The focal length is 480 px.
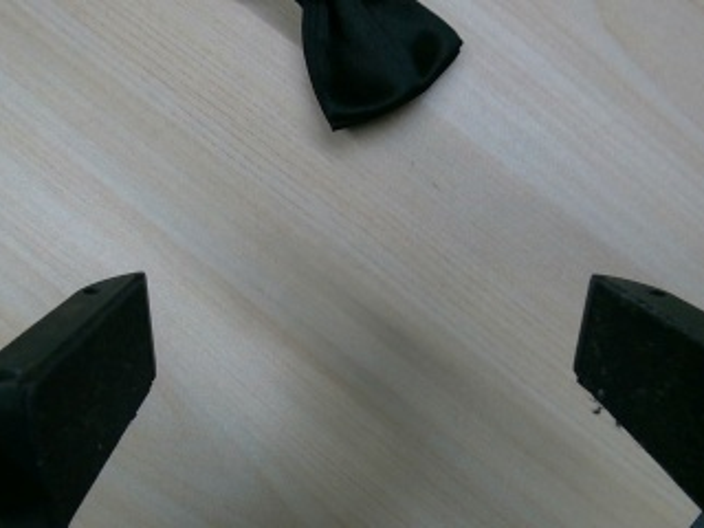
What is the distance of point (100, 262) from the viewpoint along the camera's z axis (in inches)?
5.89

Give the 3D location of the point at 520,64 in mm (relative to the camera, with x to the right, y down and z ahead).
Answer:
(52, -61, 150)

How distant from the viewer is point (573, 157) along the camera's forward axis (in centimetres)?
15.1

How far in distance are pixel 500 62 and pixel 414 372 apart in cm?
10.0

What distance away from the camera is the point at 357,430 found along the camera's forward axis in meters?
0.151

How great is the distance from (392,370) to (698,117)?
12.1 centimetres

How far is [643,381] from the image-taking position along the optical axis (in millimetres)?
79

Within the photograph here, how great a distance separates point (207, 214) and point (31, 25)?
0.085m

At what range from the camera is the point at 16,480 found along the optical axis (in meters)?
0.058

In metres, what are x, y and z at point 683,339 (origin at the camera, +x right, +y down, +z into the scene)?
(0.047, 0.011, 0.071)

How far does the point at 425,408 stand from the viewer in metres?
0.151

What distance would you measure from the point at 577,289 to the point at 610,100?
0.059m

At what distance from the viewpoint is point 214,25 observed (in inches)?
5.85

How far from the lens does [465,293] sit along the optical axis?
15.1 cm
